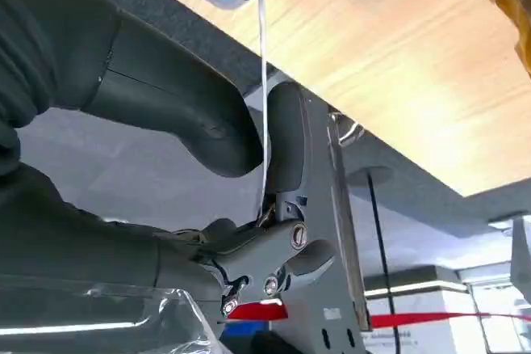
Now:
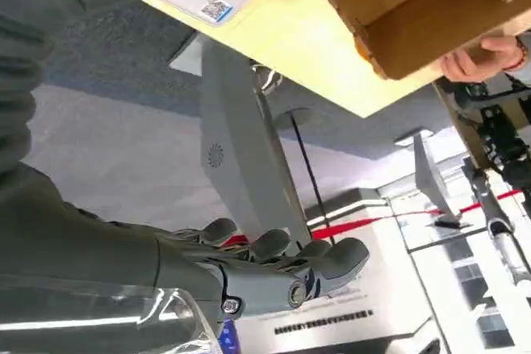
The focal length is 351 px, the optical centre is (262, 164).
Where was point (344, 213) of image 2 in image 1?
[414, 291]
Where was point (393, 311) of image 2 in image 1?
out of view
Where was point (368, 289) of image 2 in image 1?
out of view
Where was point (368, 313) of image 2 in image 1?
out of view
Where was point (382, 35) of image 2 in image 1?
out of view
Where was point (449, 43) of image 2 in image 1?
out of view
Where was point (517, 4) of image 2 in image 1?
out of view
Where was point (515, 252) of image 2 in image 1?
out of view
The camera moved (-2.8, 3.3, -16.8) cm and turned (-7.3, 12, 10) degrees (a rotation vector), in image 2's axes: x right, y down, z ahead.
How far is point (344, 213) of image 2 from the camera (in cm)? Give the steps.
Match in image 1: (414, 291)
Lens distortion: small
Corrected for the turn = (414, 291) rotated by (7.3, -12, -10) degrees = (344, 217)
Disparity in y = 217 - 213 = 4 px, too small to triangulate
Depth ~ 551.3 cm
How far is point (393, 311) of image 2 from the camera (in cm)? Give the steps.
Match in image 1: out of view, so can't triangulate
Depth ~ 489.7 cm
